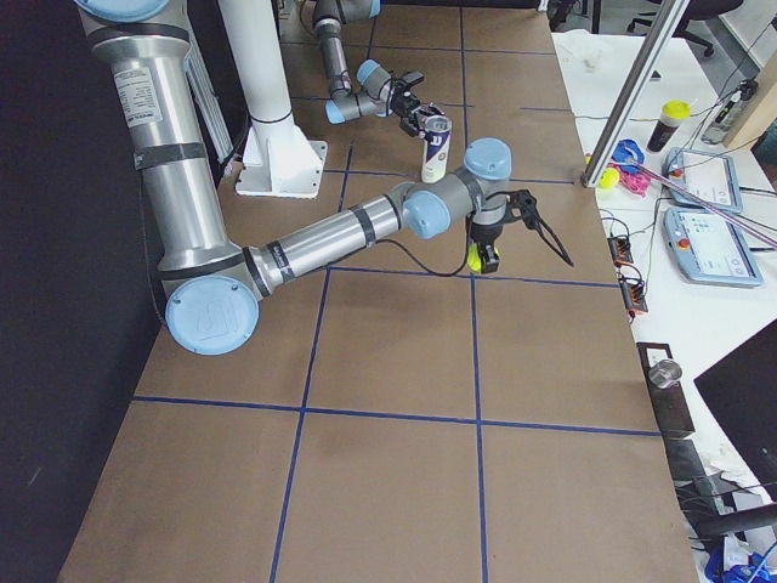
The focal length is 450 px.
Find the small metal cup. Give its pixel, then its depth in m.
(665, 373), 1.085 m
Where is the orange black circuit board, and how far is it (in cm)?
(619, 245), 137.9 cm
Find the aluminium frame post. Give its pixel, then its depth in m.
(664, 20), 1.021 m
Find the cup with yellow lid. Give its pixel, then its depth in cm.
(673, 112), 156.1 cm
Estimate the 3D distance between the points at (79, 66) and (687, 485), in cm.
155.9
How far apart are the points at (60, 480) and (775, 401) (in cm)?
142.3
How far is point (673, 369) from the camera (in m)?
1.089
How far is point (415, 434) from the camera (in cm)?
98.8
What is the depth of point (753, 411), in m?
0.861
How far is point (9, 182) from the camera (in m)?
0.739
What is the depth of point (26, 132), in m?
0.761
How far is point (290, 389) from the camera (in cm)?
105.1
